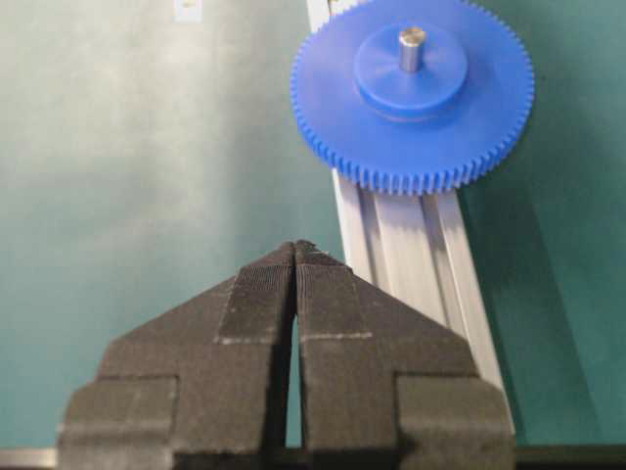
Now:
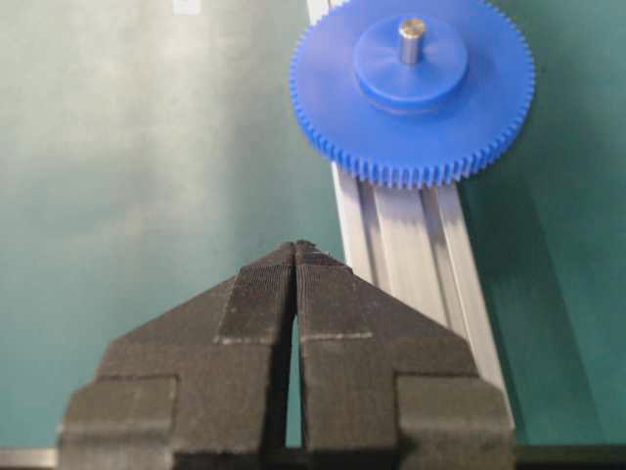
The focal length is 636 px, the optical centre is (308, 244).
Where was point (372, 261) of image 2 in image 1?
[372, 265]
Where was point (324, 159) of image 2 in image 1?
[325, 166]
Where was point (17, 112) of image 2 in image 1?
[18, 119]
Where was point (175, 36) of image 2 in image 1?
[176, 44]
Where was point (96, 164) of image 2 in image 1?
[97, 171]
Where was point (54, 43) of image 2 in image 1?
[56, 51]
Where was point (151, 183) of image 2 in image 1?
[152, 189]
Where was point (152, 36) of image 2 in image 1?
[153, 44]
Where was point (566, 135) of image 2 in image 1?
[565, 142]
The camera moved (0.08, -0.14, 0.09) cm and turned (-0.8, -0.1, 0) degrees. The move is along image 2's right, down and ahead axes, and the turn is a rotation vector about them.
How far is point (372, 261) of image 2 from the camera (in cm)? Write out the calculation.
In image 1: (372, 265)
Lens distortion: small
Without the rotation = (372, 265) rotated by (0.8, 0.1, 0) degrees = (373, 256)
Parallax in y = 256 - 261 = -5 px, too small to triangulate
Estimated depth ≈ 29.7 cm
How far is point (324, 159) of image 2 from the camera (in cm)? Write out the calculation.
In image 1: (325, 166)
Lens distortion: small
Without the rotation = (325, 166) rotated by (0.8, 0.1, 0) degrees = (326, 157)
Parallax in x = 326 - 324 = 2 px, too small to triangulate
Estimated depth ≈ 34.1 cm
